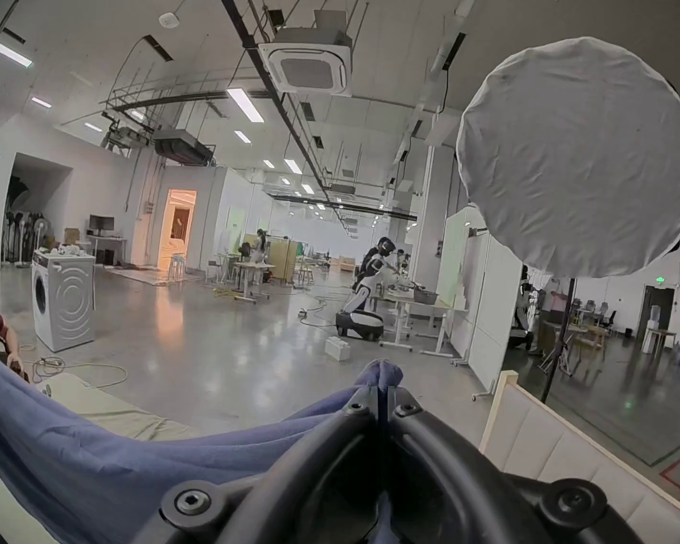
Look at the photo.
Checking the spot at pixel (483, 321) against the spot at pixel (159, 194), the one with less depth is the spot at pixel (483, 321).
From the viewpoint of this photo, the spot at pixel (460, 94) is 462 cm away.
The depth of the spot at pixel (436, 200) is 556 cm.
